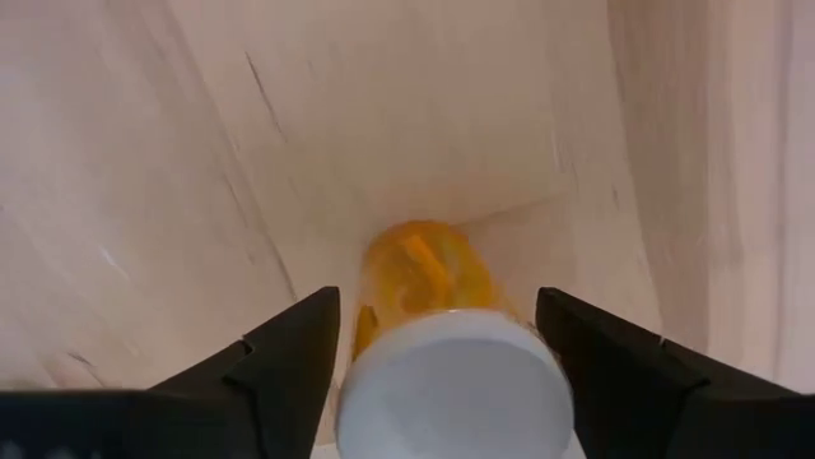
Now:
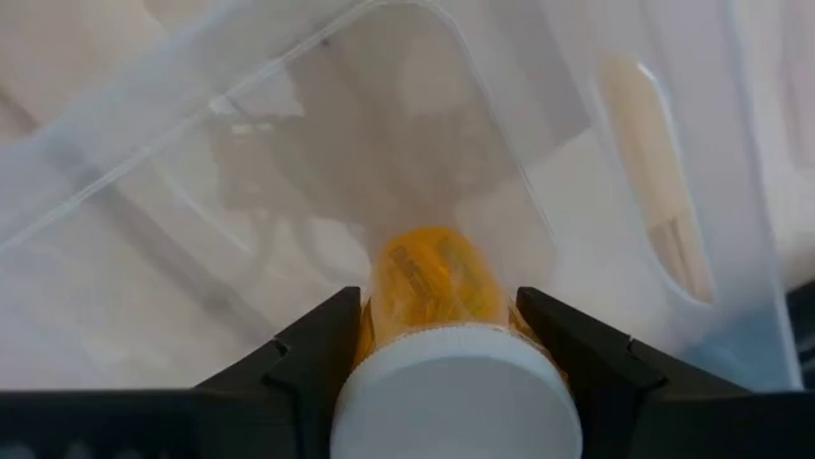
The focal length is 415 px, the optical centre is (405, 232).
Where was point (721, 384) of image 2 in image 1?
on the gripper
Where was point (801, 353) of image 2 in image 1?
out of view
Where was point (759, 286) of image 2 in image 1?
out of view
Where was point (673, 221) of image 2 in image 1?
out of view
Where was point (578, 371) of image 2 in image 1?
on the gripper
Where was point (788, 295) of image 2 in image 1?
out of view
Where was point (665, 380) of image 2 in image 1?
on the gripper
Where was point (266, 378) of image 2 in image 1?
on the gripper
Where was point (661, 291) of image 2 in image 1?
out of view
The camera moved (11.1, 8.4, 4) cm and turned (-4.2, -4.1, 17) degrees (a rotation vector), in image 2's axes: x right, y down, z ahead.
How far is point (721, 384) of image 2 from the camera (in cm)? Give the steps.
Same point in image 1: it moves with the camera, so can't triangulate
Depth ≈ 6.0 cm
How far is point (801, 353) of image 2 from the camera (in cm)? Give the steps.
Same point in image 1: out of view, so can't triangulate
Depth ≈ 17.5 cm
